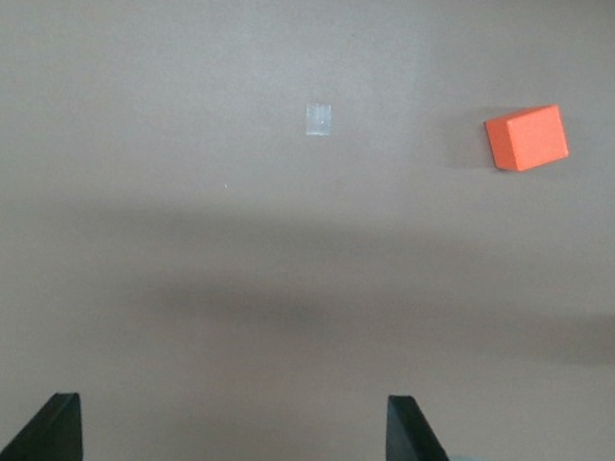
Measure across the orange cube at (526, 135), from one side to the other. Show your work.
Real size ≈ 5.2 cm
Edges: (520, 111), (535, 166)
Size in the image = √((535 - 520)² + (166 - 111)²) = 57 px
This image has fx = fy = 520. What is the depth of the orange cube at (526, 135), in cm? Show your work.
Distance from the camera = focal length × real size / size in the image = 520 × 5.2 / 57 = 47.4 cm
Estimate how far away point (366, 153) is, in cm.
52.0
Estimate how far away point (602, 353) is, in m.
0.553
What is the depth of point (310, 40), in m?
0.504
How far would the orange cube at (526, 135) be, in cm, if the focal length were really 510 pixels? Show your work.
Distance from the camera = focal length × real size / size in the image = 510 × 5.2 / 57 = 46.5 cm
